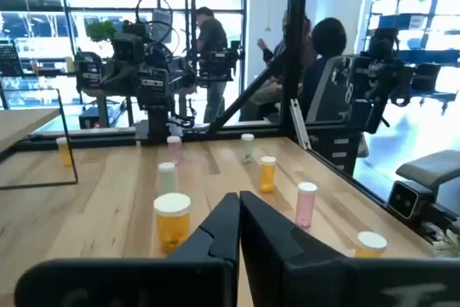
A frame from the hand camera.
> Suppose the camera faces due south. Is the white cap at [171, 204] on the west or east side of the small bottle at [268, 160]?
east
> If a photographer sorted just the white cap at [171, 204] and the small bottle at [268, 160] into near and far layers, would the small bottle at [268, 160] go in the foreground or the background?
the background
> If the picture were mirrored vertically, on which side of the white cap at [171, 204] would the small bottle at [268, 160] show up, right or left?
right
